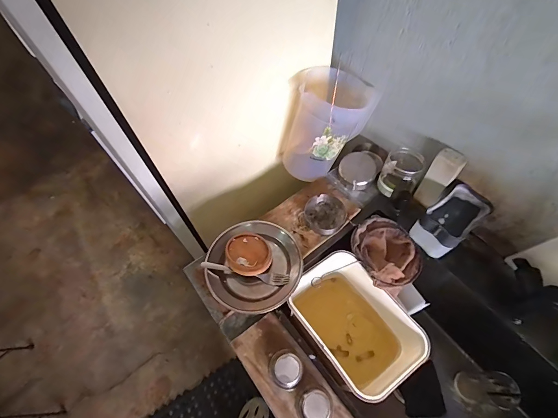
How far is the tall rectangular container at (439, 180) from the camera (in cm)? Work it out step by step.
Opposite edges: (458, 151), (419, 202)
Physical span ~ 14.7 cm
Span in pixels = sqrt((458 - 419)**2 + (202 - 151)**2) = 64 px
Focal length ~ 300 px
Depth = focal length * physical span / span in pixels = 300 * 14.7 / 64 = 68.9 cm
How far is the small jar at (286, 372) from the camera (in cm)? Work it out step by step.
Opposite edges: (286, 349), (286, 389)
Physical span ~ 7.5 cm
Span in pixels = 389 - 349 = 40 px
Depth = focal length * physical span / span in pixels = 300 * 7.5 / 40 = 56.2 cm
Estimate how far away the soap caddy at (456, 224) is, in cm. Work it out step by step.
Opposite edges: (421, 248), (477, 193)
Physical span ~ 17.8 cm
Span in pixels = sqrt((477 - 421)**2 + (248 - 193)**2) = 78 px
Depth = focal length * physical span / span in pixels = 300 * 17.8 / 78 = 68.5 cm
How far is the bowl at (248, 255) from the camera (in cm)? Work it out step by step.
Opposite edges: (225, 255), (271, 255)
Physical span ~ 10.3 cm
Span in pixels = 271 - 225 = 46 px
Depth = focal length * physical span / span in pixels = 300 * 10.3 / 46 = 67.2 cm
